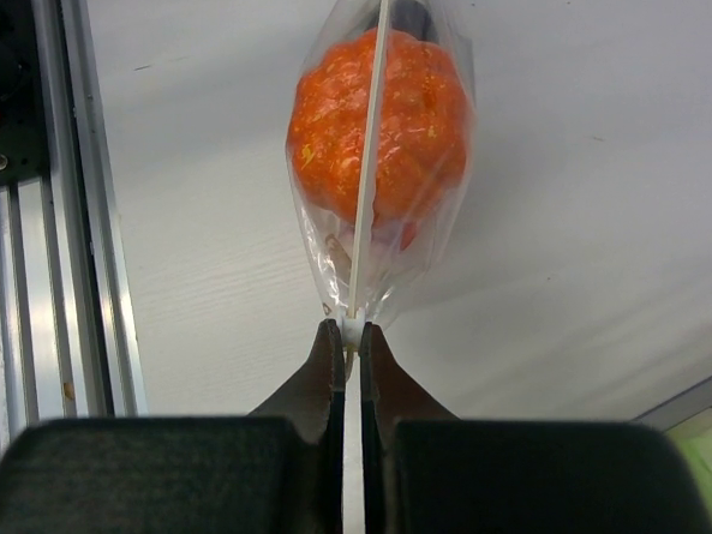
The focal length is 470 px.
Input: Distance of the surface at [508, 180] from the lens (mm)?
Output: 367 millimetres
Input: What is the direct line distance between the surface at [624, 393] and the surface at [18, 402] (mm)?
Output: 446 millimetres
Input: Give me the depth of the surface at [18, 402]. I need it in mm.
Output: 355 millimetres
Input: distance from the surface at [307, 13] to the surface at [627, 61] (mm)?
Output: 275 millimetres
